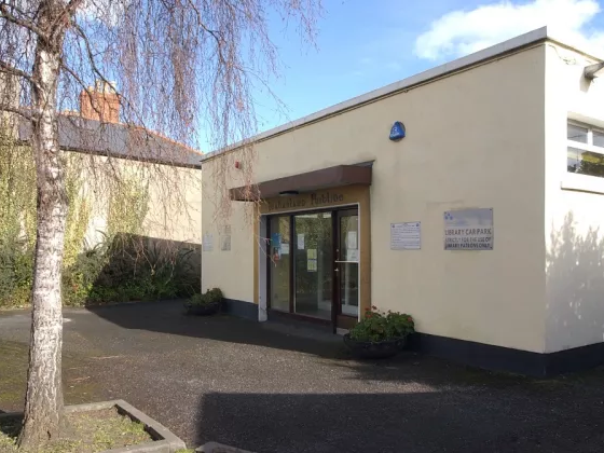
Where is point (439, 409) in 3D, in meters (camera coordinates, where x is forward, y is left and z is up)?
(5.58, -1.39, -1.85)

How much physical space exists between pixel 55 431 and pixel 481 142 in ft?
19.0

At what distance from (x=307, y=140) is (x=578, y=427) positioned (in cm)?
675

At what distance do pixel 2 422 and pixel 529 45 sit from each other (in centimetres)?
689

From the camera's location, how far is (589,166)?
7.50m

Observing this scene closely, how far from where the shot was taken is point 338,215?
386 inches

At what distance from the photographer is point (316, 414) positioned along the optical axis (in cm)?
547

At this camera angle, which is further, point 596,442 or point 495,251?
point 495,251

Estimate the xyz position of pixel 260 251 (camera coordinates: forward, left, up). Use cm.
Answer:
(1164, 88, -54)

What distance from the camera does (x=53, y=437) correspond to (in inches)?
172

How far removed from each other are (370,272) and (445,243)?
1.63 metres

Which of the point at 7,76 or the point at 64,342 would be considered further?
the point at 64,342

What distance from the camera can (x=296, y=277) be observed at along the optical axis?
11.1m

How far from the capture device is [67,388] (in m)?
6.51

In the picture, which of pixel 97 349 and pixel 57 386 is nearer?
pixel 57 386

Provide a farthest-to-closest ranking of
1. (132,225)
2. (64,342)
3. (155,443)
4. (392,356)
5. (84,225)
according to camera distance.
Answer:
(84,225) > (64,342) > (392,356) > (132,225) > (155,443)

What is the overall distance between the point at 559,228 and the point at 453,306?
1.71 metres

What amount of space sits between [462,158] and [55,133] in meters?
5.08

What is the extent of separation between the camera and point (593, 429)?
4945 millimetres

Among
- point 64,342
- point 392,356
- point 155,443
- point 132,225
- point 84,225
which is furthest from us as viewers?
point 84,225

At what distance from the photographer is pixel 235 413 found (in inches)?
216

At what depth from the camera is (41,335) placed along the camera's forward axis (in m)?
4.43

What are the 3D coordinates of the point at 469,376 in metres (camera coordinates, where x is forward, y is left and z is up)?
(6.73, -2.05, -1.83)
